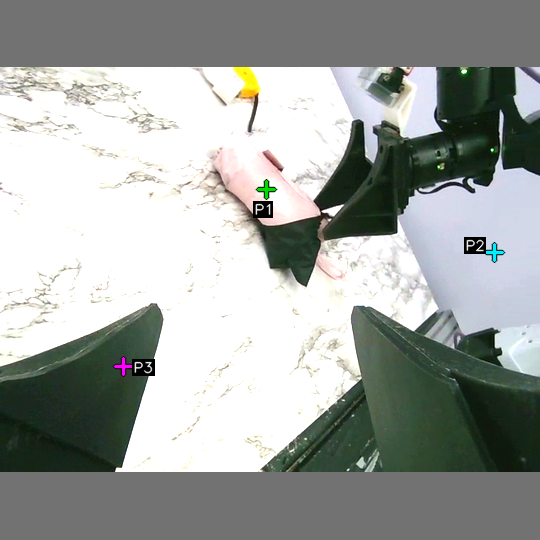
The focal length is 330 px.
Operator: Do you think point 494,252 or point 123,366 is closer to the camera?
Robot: point 123,366
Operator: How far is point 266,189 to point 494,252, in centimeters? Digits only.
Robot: 59.3
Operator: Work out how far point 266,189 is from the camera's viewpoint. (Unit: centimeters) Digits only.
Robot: 38.3
